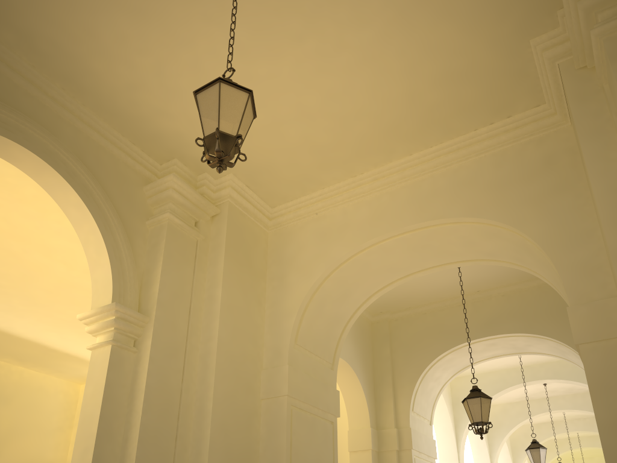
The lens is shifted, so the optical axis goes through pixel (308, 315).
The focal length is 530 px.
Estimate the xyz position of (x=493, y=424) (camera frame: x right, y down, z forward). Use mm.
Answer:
(6562, 3849, 18749)

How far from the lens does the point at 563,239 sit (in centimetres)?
589

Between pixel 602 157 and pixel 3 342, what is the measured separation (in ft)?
46.4

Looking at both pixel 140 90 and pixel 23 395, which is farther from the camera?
pixel 23 395

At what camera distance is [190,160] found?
7.34m

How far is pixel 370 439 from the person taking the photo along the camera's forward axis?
1067cm

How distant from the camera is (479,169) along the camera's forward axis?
22.3ft

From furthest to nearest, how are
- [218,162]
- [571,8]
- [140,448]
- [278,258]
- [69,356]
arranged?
[69,356], [278,258], [140,448], [571,8], [218,162]

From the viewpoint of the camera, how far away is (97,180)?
21.5 feet

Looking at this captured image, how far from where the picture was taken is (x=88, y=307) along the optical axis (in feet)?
39.1

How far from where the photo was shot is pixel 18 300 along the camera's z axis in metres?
11.6

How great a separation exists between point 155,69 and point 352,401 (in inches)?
290

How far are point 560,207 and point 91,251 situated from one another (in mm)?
5571

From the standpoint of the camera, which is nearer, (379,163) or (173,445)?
(173,445)

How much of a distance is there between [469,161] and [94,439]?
224 inches

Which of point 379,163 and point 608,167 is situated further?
point 379,163

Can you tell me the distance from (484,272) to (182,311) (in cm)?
609

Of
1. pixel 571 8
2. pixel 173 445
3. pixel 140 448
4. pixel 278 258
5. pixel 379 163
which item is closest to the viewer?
pixel 571 8

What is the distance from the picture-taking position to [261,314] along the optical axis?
7.81 meters

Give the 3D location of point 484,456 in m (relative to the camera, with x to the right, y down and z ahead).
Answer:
(6.14, 4.91, 18.37)

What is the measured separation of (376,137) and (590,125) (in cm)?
262

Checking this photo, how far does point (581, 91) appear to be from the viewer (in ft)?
17.4

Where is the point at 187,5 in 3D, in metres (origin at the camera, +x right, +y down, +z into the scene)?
(-1.21, -3.10, 5.27)
